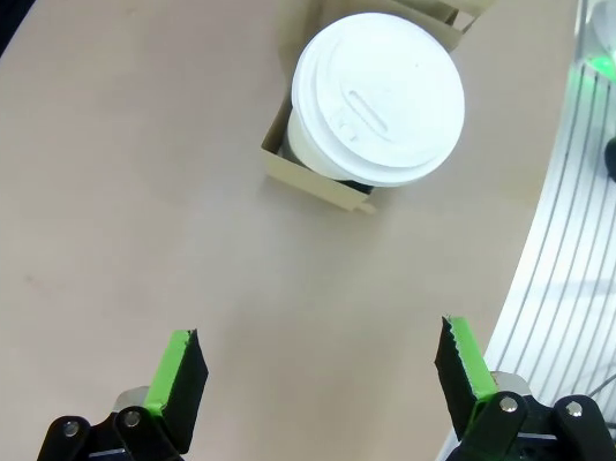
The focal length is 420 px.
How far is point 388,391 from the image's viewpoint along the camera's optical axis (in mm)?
361

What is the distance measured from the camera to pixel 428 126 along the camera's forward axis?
0.630ft

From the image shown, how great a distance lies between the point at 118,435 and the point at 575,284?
655 millimetres

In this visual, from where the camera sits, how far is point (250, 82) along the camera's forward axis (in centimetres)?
37.2

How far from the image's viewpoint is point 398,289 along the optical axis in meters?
0.37

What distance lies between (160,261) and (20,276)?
15.8 cm

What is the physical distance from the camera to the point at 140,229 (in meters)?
0.36

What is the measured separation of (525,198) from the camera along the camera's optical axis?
1.253 ft

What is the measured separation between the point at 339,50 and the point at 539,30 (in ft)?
1.19

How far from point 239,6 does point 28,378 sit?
17.17 inches

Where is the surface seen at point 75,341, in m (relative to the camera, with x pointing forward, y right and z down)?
(0.348, -0.222, 0.107)

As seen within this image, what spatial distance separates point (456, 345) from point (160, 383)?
0.311 feet

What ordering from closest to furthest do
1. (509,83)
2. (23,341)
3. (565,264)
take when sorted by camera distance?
1. (23,341)
2. (509,83)
3. (565,264)

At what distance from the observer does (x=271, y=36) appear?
1.234 feet

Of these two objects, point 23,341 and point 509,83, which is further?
point 509,83

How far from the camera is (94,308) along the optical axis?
351 millimetres

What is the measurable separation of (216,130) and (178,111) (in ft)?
0.14

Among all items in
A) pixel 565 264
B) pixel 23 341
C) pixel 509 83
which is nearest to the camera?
pixel 23 341

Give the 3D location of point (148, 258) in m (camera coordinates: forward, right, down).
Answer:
(0.358, -0.144, 0.026)

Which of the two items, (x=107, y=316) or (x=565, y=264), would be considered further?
(x=565, y=264)

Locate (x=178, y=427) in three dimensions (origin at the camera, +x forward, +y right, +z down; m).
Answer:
(0.107, -0.037, 0.057)

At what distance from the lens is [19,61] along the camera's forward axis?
0.36 meters
